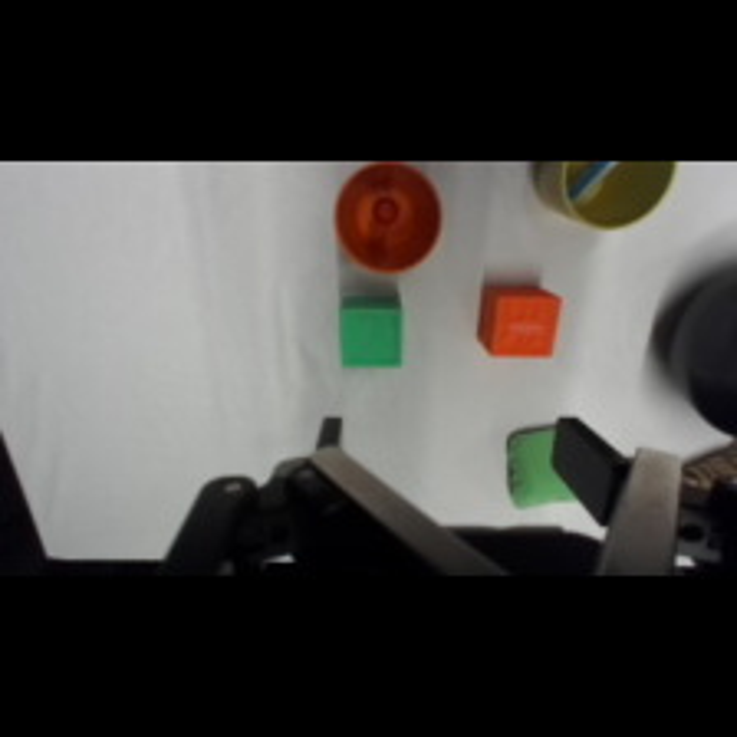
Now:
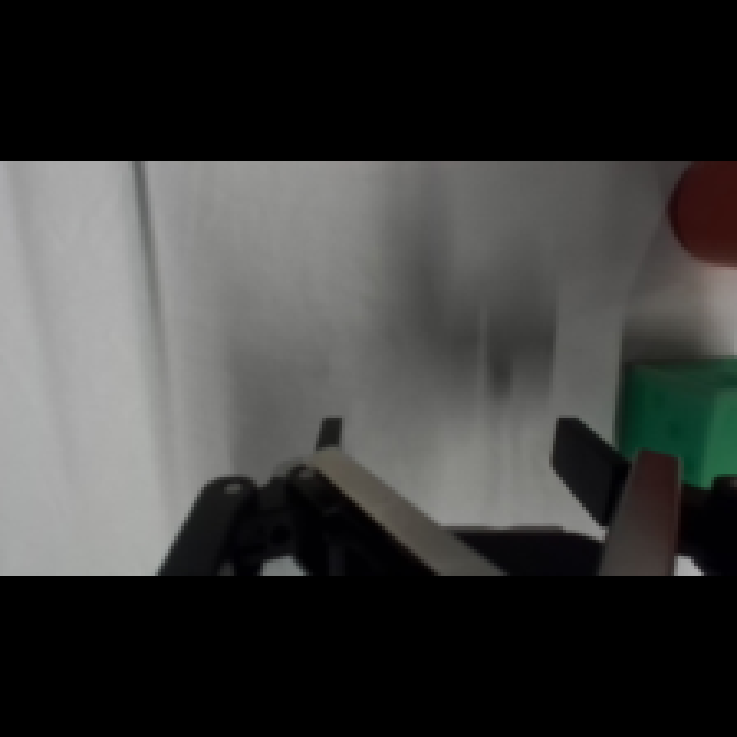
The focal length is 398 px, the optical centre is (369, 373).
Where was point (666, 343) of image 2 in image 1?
[362, 288]
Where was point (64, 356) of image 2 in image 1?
[62, 280]
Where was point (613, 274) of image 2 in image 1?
[331, 251]
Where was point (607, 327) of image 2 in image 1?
[331, 278]
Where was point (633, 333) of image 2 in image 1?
[344, 282]
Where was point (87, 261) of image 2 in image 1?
[70, 232]
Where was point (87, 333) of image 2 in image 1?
[73, 269]
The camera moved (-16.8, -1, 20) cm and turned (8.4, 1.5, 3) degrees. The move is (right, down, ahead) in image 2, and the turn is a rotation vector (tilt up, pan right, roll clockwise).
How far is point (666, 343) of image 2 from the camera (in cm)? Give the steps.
In image 1: (362, 288)
Lens distortion: small
Corrected for the turn = (362, 288) rotated by (-8.4, -1.5, -3) degrees = (349, 348)
Shift in x = 349 - 666 = -317 px
Pixels from centre = 349 - 369 = -20 px
Depth = (focal length * move right - pixels from centre * move ahead) / shift = (398 * (-16.8) - (-20) * 20) / (-317) = (-6686.4 - (-400)) / (-317) = -6286.4 / (-317) = 19.8 cm
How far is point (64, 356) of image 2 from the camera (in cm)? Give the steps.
In image 1: (62, 280)
Lens distortion: small
Corrected for the turn = (62, 280) rotated by (-8.4, -1.5, -3) degrees = (49, 355)
Shift in x = 49 - 64 = -15 px
Pixels from centre = 49 - 369 = -320 px
Depth = (focal length * move right - pixels from centre * move ahead) / shift = (398 * (-16.8) - (-320) * 20) / (-15) = (-6686.4 - (-6400)) / (-15) = -286.4 / (-15) = 19.1 cm
